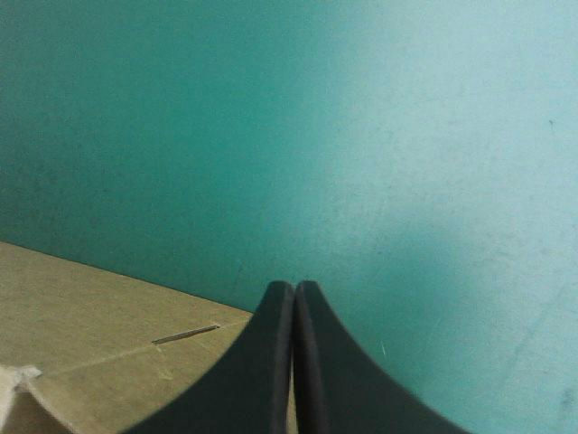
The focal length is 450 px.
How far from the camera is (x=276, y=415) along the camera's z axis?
6.3cm

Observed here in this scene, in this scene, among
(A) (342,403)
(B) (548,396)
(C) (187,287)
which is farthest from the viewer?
(C) (187,287)

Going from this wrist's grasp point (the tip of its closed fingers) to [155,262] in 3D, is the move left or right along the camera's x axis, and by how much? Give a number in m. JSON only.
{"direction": "left", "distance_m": 0.091}

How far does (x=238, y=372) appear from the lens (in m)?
0.08

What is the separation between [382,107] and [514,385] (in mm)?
170

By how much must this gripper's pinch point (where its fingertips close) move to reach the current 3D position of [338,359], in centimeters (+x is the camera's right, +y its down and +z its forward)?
(0.8, -0.3, -4.1)

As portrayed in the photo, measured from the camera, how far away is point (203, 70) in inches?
11.95

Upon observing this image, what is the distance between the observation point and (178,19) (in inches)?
12.24

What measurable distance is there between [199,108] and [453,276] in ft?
0.63

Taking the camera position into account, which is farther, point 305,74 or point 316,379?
point 305,74

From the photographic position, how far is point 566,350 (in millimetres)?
236

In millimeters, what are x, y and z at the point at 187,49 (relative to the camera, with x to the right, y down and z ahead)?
(-69, -101, 308)

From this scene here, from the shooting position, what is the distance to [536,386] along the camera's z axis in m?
0.24

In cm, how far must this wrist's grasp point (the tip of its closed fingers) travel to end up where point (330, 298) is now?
15.4

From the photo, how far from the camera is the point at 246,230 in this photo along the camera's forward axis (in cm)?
28.9

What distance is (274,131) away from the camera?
0.29 meters

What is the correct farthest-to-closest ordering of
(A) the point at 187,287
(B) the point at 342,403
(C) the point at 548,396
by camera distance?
(A) the point at 187,287 > (C) the point at 548,396 > (B) the point at 342,403

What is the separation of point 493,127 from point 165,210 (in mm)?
211

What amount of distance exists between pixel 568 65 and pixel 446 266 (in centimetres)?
12.6

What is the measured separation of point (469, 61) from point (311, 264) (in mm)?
150

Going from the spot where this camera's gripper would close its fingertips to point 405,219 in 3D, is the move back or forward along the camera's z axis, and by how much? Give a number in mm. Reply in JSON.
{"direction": "forward", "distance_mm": 140}

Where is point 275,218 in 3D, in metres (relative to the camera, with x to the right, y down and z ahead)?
(-0.008, 0.014, 0.284)

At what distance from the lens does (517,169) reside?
0.25 metres

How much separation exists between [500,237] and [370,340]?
0.09 m

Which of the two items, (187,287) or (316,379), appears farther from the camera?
(187,287)

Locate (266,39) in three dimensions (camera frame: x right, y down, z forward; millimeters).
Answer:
(-14, -102, 292)
